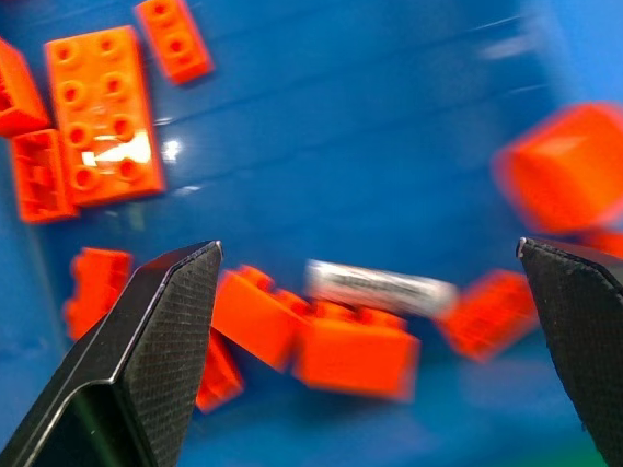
From the lens, the spot at pixel <88, 269> is about 0.14 m away.
In camera coordinates, the spot at pixel <183, 18> has a depth of 0.15 m.
The distance from the camera to the spot at pixel <576, 335> is 0.08 m.
The spot at pixel <449, 18> sits 0.16 m from the camera.
The distance separating the spot at pixel <142, 233> and the spot at pixel <368, 264> is roughly 0.08 m.
